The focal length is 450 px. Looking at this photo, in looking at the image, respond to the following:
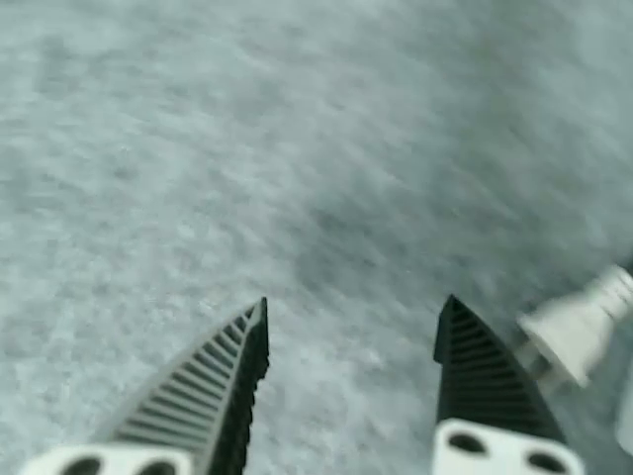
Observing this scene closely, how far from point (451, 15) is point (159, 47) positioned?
3.89 inches

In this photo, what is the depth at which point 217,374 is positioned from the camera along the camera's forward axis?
3.69 inches

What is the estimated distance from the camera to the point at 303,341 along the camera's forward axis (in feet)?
0.523

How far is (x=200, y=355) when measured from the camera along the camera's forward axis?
0.099 meters

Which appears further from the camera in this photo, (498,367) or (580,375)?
(580,375)

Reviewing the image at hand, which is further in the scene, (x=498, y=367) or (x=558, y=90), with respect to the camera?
(x=558, y=90)

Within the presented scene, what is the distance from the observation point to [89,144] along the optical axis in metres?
0.154

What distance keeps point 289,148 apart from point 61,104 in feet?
0.260

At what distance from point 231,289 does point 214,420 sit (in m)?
0.078

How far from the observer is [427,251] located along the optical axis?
157 mm

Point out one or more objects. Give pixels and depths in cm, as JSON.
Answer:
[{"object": "white plug", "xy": [579, 327], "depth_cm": 14.8}]

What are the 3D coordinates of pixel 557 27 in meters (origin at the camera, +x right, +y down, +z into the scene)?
(0.081, -0.070, 0.150)

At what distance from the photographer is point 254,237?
0.514 ft

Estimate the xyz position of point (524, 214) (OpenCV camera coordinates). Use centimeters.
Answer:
(7.2, -0.8, 15.5)

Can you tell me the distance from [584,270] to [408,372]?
0.071 m

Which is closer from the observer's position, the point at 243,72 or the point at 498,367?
the point at 498,367

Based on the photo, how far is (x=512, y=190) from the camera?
15.5cm

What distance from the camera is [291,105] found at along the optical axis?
0.501 ft
